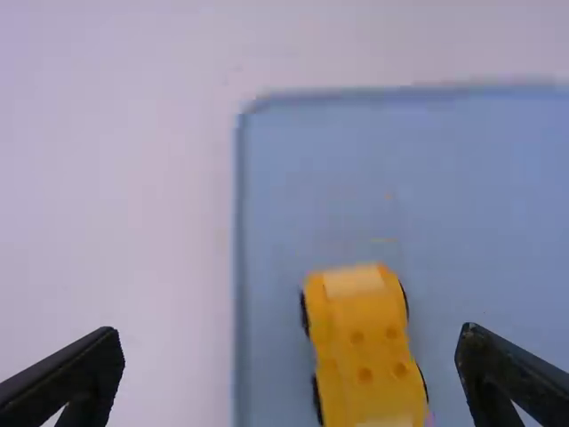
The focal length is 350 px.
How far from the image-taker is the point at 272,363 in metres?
0.220

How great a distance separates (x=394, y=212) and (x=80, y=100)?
266 millimetres

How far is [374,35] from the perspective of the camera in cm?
29.7

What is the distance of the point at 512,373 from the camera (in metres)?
0.072

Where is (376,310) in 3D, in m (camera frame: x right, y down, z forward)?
(0.045, 0.046, 0.172)

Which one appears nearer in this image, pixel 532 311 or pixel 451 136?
pixel 532 311

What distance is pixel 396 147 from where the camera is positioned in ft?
0.857

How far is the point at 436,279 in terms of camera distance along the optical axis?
0.232m

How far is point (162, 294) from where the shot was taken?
237 mm

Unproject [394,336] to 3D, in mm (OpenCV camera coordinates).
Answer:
(52, 57, 166)

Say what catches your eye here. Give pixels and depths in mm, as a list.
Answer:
- taxi (363, 348): 165 mm

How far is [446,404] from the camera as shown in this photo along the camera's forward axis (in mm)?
209

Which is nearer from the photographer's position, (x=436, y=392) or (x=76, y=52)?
(x=436, y=392)

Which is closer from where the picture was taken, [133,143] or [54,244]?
[54,244]

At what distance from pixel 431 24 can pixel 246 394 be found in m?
0.327

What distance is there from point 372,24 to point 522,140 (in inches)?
6.14

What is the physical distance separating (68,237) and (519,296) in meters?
0.314

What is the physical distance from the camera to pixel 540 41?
29.1cm
